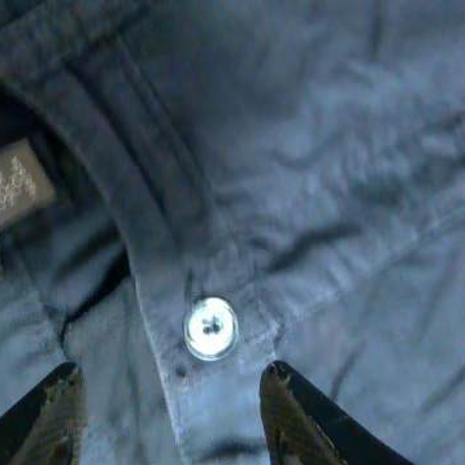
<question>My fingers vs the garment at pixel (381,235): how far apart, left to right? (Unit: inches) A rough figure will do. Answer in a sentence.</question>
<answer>Laterally, the garment at pixel (381,235) lies away from the gripper tips by 3 inches right.</answer>
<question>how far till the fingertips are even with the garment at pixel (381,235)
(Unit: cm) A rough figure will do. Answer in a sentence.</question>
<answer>For the fingertips to be even with the garment at pixel (381,235), the arm must advance 7 centimeters.</answer>
